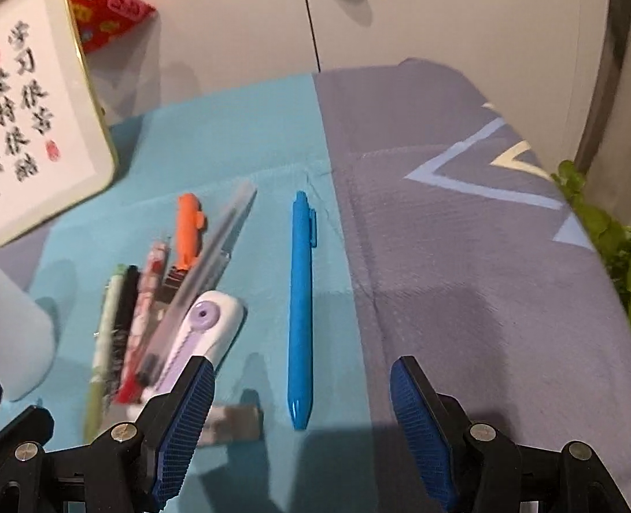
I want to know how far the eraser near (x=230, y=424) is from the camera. about 5.2 in
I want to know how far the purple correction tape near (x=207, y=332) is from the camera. about 6.3 in
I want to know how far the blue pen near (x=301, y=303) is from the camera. about 6.8 in
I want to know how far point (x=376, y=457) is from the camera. about 5.0 in
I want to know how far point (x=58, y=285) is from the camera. about 8.6 in
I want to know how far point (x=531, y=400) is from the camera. about 5.0 in
